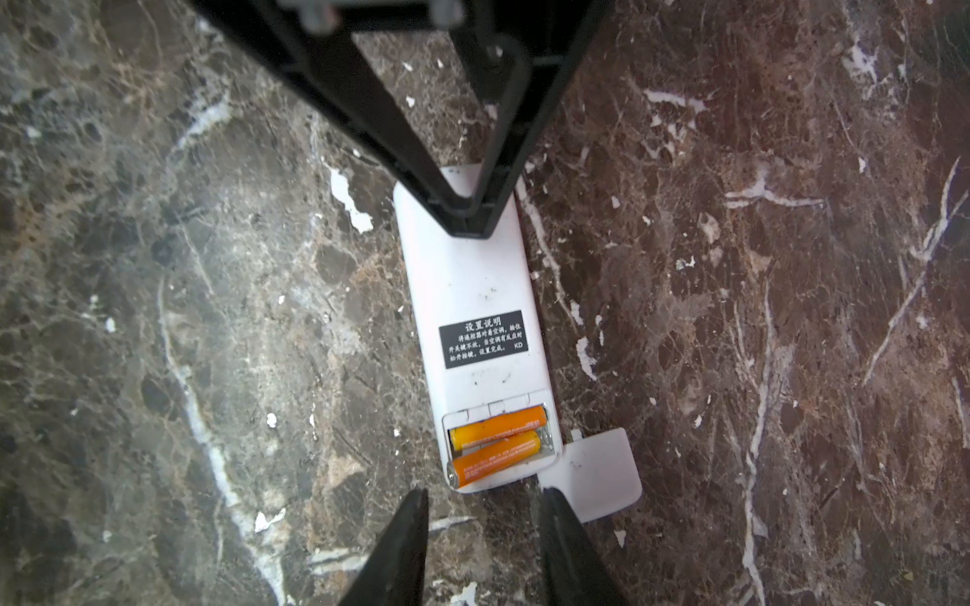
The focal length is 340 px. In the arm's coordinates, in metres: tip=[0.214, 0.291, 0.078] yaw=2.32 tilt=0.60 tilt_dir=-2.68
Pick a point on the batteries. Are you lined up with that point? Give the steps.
Batteries: at (495, 441)
Going straight down, the gripper lands at: (455, 458)
Gap right in the image ≈ 0.018 m
Gap up in the image ≈ 0.005 m
Image right, in the arm's axes = (cos(yaw), sin(yaw)) = (cos(2.32), sin(2.32)) = (-0.681, 0.732)
Image up, in the arm's axes = (-sin(yaw), cos(yaw)) = (-0.732, -0.681)
Move = gap right × image right + gap up × image up = 0.018 × (-0.681, 0.732) + 0.005 × (-0.732, -0.681) = (-0.016, 0.010) m
Target = tip + move = (0.214, 0.291) + (-0.016, 0.010) = (0.198, 0.301) m
Distance to move = √((-0.016)² + 0.010²) = 0.019 m
Lined up (within 0.02 m)? 0.019 < 0.02, so yes
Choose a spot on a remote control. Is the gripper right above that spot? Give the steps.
Remote control: at (478, 283)
Going straight down, the gripper lands at: (455, 458)
Gap right in the image ≈ 0.010 m
Gap up in the image ≈ 0.069 m
Image right, in the arm's axes = (cos(yaw), sin(yaw)) = (cos(2.32), sin(2.32)) = (-0.681, 0.732)
Image up, in the arm's axes = (-sin(yaw), cos(yaw)) = (-0.732, -0.681)
Move = gap right × image right + gap up × image up = 0.010 × (-0.681, 0.732) + 0.069 × (-0.732, -0.681) = (-0.057, -0.040) m
Target = tip + move = (0.214, 0.291) + (-0.057, -0.040) = (0.157, 0.251) m
Distance to move = √((-0.057)² + (-0.040)²) = 0.070 m
Lined up (within 0.02 m)? 0.070 ≥ 0.02, so no
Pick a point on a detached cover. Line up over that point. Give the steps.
Detached cover: at (592, 475)
Going straight down, the gripper lands at: (455, 458)
Gap right in the image ≈ 0.068 m
Gap up in the image ≈ -0.015 m
Image right, in the arm's axes = (cos(yaw), sin(yaw)) = (cos(2.32), sin(2.32)) = (-0.681, 0.732)
Image up, in the arm's axes = (-sin(yaw), cos(yaw)) = (-0.732, -0.681)
Move = gap right × image right + gap up × image up = 0.068 × (-0.681, 0.732) + (-0.015) × (-0.732, -0.681) = (-0.035, 0.060) m
Target = tip + move = (0.214, 0.291) + (-0.035, 0.060) = (0.179, 0.351) m
Distance to move = √((-0.035)² + 0.060²) = 0.069 m
Lined up to begin with (within 0.02 m)? 0.069 ≥ 0.02, so no
